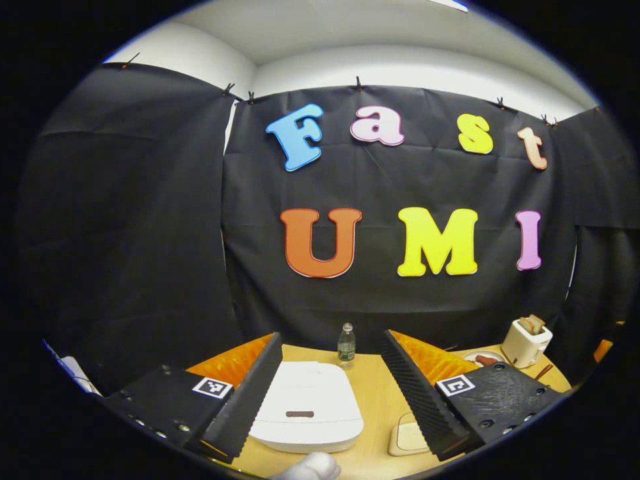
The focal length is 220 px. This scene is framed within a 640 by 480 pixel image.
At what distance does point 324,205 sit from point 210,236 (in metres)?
0.428

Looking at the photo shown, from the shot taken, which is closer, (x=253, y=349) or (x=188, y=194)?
(x=253, y=349)

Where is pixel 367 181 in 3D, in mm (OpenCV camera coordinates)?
(146, -210, 638)

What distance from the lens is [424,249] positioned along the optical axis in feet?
1.998

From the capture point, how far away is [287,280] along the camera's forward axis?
2.286 ft

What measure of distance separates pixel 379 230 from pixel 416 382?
0.586 metres

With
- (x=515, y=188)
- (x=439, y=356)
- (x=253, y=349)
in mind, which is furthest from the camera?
(x=515, y=188)

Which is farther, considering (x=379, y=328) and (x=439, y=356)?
(x=379, y=328)

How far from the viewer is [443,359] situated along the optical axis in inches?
3.40

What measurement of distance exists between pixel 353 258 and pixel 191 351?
693 millimetres

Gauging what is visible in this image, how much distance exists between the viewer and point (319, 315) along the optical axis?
2.228 ft

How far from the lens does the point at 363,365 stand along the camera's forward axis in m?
0.564

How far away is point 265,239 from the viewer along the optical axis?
70.9cm

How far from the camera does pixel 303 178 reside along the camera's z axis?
0.678 meters

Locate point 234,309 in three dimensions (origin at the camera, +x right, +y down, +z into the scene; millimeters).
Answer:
(-346, 308, 762)

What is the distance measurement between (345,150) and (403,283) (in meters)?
0.527

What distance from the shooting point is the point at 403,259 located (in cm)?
62.4

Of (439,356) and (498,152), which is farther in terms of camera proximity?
(498,152)

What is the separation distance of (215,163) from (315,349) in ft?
2.857

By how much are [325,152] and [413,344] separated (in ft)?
2.242

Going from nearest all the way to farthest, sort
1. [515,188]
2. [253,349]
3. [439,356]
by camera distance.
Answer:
[439,356], [253,349], [515,188]

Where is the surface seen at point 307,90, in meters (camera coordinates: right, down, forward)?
(-0.068, -0.676, 0.650)

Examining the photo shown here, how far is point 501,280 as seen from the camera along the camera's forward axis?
21.38 inches
